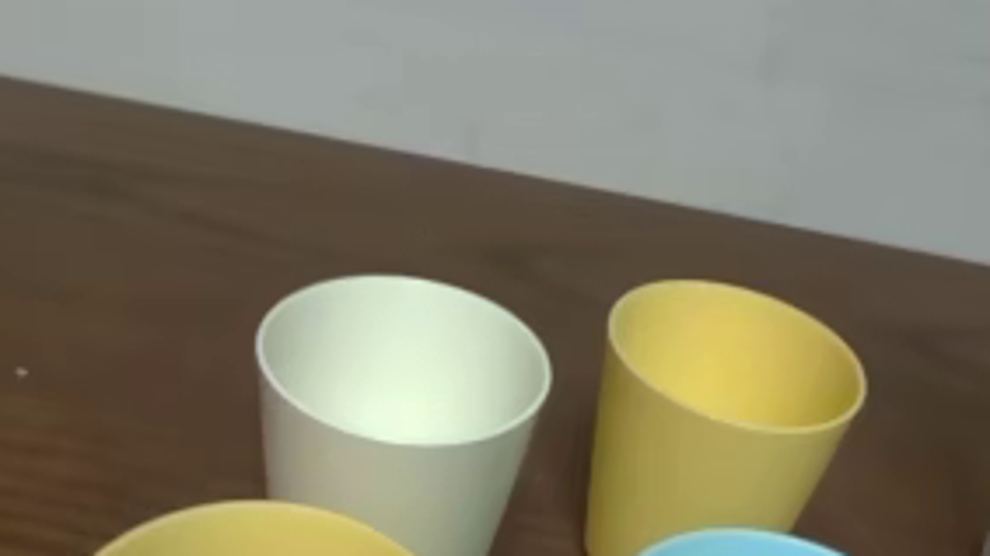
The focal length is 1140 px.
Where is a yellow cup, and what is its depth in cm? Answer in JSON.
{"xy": [729, 379], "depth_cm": 35.9}
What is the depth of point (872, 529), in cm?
40.2
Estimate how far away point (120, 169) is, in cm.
54.1
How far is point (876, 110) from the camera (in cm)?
56.0
